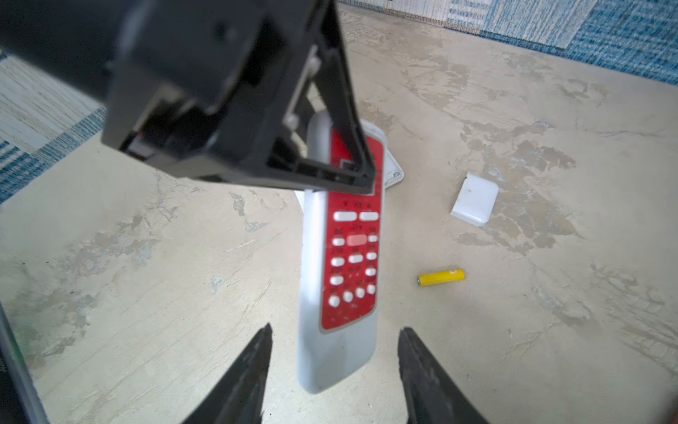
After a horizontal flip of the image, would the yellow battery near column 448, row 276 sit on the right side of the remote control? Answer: No
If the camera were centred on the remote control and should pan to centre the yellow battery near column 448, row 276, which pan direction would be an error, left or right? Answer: Left
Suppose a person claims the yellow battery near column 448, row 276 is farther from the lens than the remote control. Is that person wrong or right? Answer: Right
